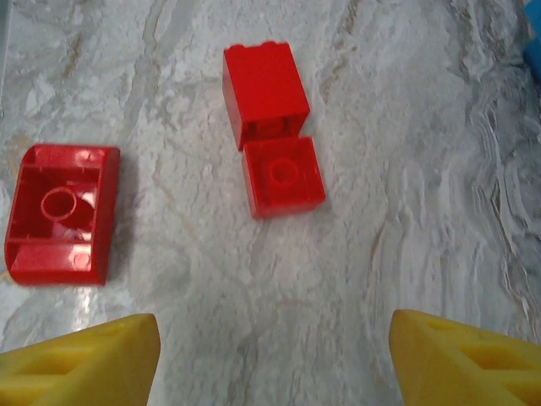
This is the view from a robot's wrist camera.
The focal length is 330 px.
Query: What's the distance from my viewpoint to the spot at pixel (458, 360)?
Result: 6.3 cm
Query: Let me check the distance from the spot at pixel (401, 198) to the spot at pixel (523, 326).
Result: 9.0 cm
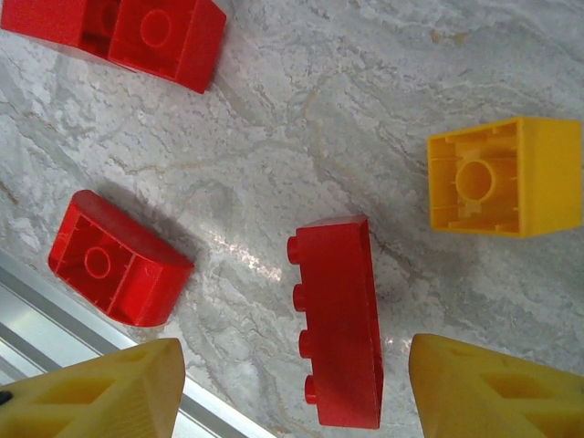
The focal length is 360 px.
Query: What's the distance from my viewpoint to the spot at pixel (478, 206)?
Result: 10.9 cm
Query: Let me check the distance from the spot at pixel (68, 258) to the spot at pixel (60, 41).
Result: 8.4 cm
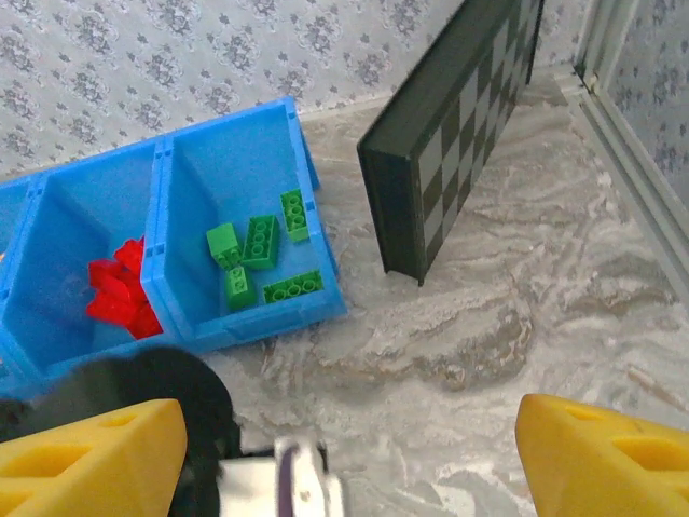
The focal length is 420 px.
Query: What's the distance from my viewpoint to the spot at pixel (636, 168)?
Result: 47.2 cm
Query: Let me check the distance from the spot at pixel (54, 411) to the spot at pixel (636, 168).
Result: 56.5 cm
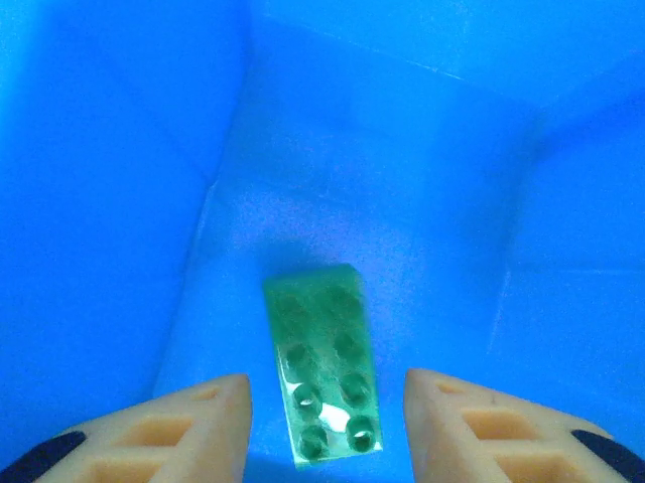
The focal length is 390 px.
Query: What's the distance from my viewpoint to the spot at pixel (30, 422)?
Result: 6.8 cm
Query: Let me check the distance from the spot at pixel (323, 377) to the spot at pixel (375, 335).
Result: 3.9 cm
